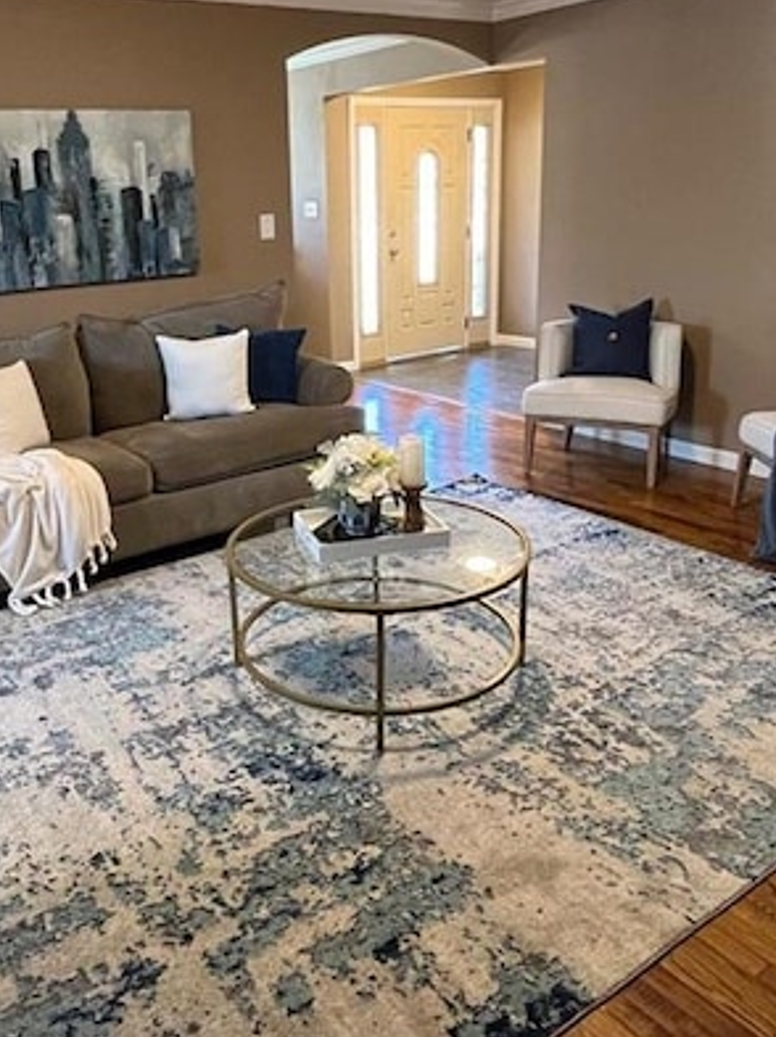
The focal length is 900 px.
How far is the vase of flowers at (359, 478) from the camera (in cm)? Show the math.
Edge pixels: (358, 432), (358, 538)
Physical size ≈ 30.5 cm
Apparent size = 538 - 432 = 106 px
Distance = focal length · physical size / apparent size = 900 · 30.5 / 106 = 259.0 cm
